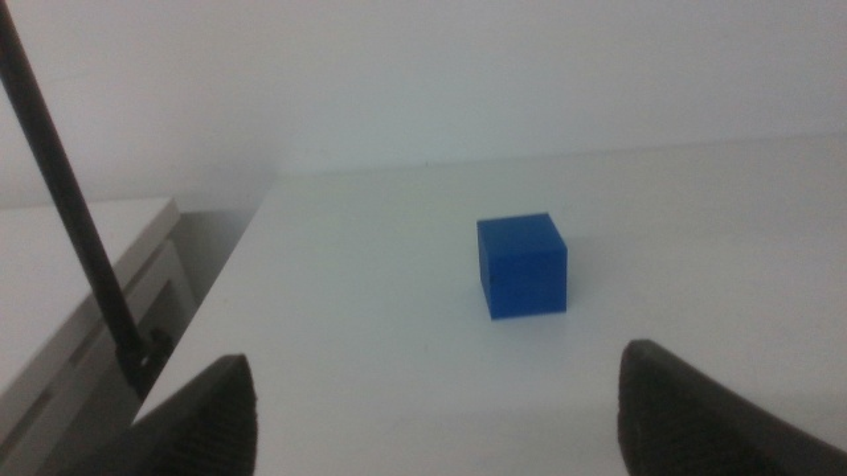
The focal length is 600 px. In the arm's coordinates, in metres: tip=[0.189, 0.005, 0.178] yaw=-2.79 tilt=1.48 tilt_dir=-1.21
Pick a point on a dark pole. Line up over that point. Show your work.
Dark pole: at (74, 213)
Spot straight below the gripper: below the image
Error right in the image ≈ -0.270 m
Error up in the image ≈ 0.318 m
Image right, in the arm's axes = (cos(yaw), sin(yaw)) = (cos(-2.79), sin(-2.79)) = (-0.939, -0.344)
Image up, in the arm's axes = (-sin(yaw), cos(yaw)) = (0.344, -0.939)
Move = error right * image right + error up * image up = -0.270 * (-0.939, -0.344) + 0.318 * (0.344, -0.939) = (0.363, -0.206) m
Target = tip + move = (0.189, 0.005) + (0.363, -0.206) = (0.552, -0.201) m
Length of the move = sqrt(0.363^2 + (-0.206)^2) = 0.417 m
Lined up before the move (within 0.02 m)? 0.417 >= 0.02, so no
